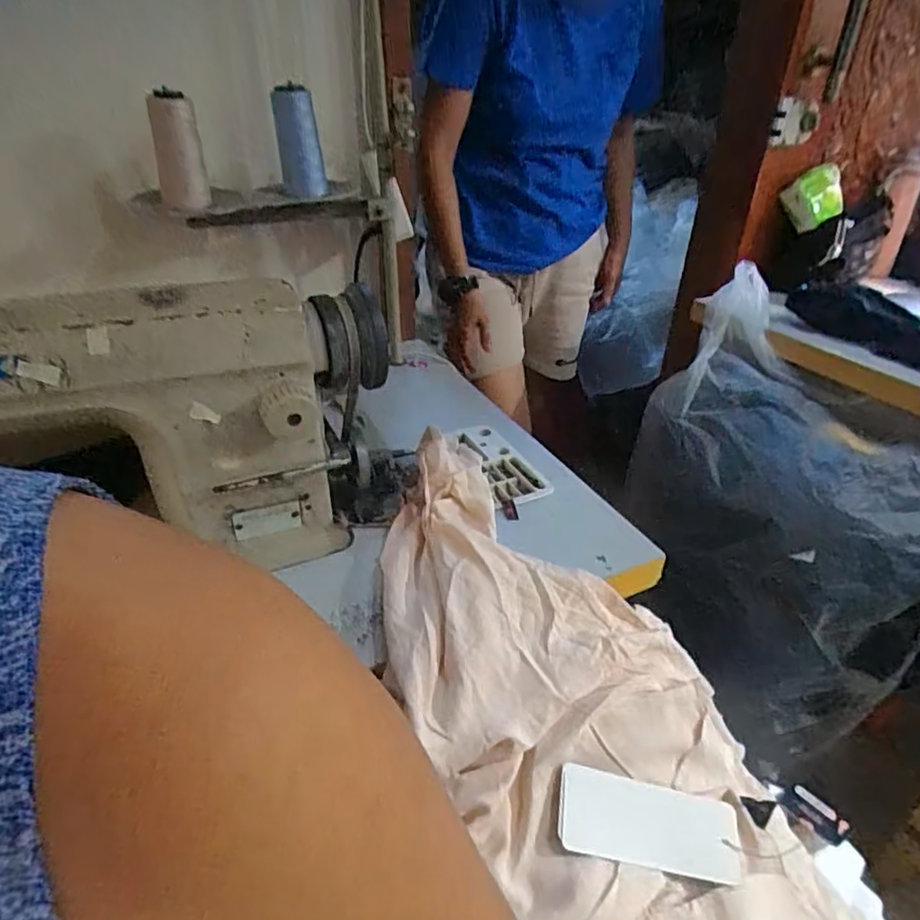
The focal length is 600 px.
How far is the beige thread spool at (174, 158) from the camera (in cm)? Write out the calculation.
Opposite edges: (165, 87), (189, 214)
Physical span ≈ 14.3 cm
Span in pixels = √((189 - 165)² + (214 - 87)²) = 129 px
Depth = focal length · physical span / span in pixels = 600 · 14.3 / 129 = 66.5 cm
